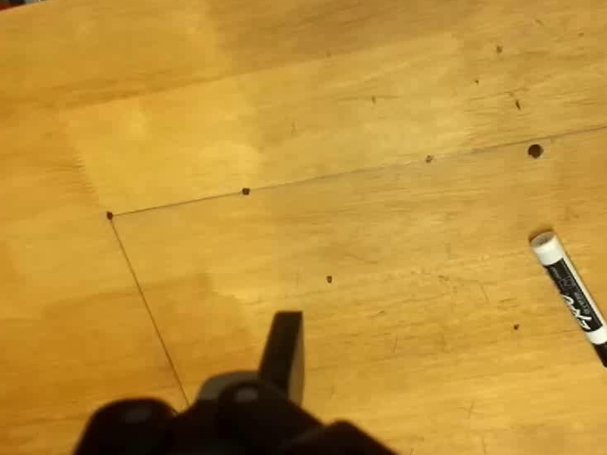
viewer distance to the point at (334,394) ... 49 cm
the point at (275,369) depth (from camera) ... 13 cm
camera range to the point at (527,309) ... 43 cm
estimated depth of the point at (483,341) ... 45 cm
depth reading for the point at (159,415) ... 11 cm
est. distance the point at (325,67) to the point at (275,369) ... 29 cm
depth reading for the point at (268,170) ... 42 cm
